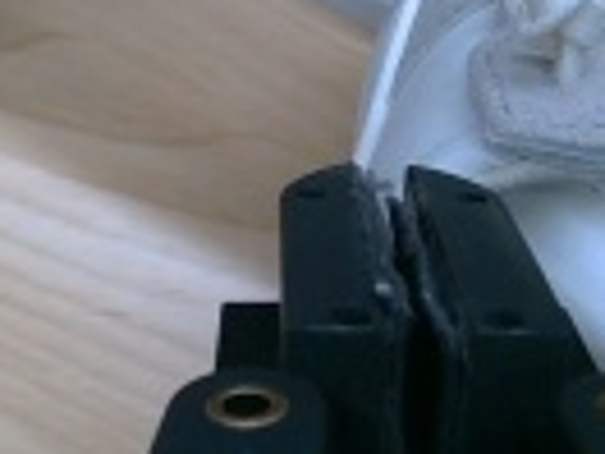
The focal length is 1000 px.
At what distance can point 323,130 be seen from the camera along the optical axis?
0.238 meters

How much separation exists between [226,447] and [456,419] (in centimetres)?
2.0

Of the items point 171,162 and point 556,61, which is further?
point 171,162

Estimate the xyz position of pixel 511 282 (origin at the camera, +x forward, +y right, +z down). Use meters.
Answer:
(0.085, 0.018, 0.005)

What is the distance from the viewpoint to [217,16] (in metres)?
0.251

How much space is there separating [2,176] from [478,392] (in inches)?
6.75

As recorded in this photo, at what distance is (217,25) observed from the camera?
25.0cm

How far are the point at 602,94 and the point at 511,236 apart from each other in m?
0.032

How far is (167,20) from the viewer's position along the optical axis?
0.819 feet

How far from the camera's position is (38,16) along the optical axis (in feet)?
0.811

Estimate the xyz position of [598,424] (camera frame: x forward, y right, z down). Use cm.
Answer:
(7.0, 2.1, 1.4)

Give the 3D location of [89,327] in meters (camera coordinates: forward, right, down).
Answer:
(0.212, -0.045, 0.021)

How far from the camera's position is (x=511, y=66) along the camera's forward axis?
0.125 m

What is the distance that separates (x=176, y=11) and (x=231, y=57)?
0.020m

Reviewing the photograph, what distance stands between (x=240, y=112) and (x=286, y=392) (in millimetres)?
170

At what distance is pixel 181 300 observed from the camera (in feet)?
0.710

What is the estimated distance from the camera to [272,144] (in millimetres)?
236

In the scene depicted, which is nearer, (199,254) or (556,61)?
(556,61)

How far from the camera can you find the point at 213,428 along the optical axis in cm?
7.0

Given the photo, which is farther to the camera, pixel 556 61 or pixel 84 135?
pixel 84 135
